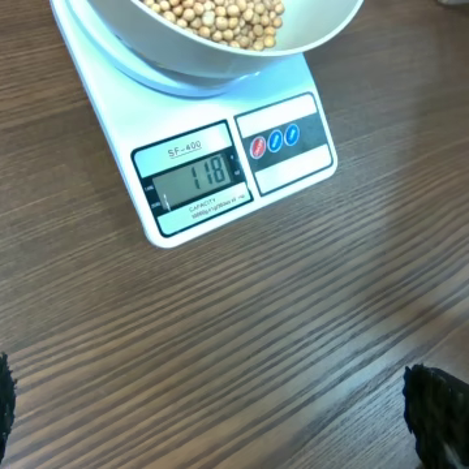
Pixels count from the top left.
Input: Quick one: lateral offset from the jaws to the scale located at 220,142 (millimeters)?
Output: 1 mm right, more or less.
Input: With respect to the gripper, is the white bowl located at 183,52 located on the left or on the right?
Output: For the white bowl located at 183,52, it's left.
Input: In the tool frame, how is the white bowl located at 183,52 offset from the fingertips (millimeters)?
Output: The gripper should go 16 mm left, 62 mm up and 140 mm forward.
